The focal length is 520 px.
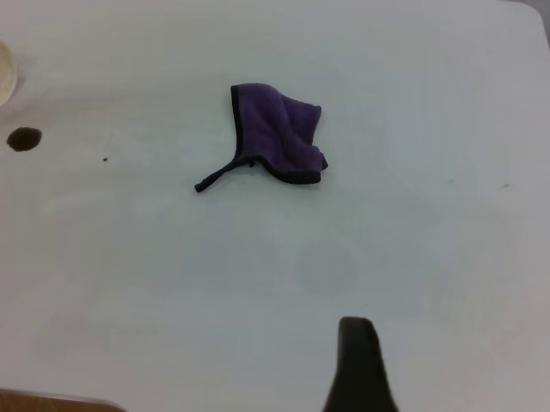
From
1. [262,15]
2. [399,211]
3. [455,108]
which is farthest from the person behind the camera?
[262,15]

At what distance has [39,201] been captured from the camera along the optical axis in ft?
1.764

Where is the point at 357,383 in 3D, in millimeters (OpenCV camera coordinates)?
(16, 32, 96)

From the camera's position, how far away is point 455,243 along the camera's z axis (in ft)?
1.717

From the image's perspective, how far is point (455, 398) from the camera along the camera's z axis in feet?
1.472

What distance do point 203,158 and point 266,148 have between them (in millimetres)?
70

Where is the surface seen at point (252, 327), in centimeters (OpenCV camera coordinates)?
(-1.6, 10.7, 47.6)

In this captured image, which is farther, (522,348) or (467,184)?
(467,184)

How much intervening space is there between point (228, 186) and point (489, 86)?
0.340m

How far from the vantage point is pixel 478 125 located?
600mm

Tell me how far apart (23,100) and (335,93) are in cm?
36.0

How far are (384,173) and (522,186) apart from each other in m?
0.144

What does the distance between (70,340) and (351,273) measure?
10.42 inches

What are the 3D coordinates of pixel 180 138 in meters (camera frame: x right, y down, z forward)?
(-0.100, -0.080, 0.582)

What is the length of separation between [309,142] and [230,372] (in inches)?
10.21

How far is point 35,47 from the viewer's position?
646 millimetres

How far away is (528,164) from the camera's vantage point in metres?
0.574

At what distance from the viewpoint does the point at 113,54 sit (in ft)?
2.113

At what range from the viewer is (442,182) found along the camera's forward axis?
560 mm

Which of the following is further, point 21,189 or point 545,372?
point 21,189

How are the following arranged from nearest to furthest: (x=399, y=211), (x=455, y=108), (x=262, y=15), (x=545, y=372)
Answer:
1. (x=545, y=372)
2. (x=399, y=211)
3. (x=455, y=108)
4. (x=262, y=15)

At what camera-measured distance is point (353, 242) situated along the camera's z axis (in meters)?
0.521

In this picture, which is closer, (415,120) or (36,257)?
(36,257)
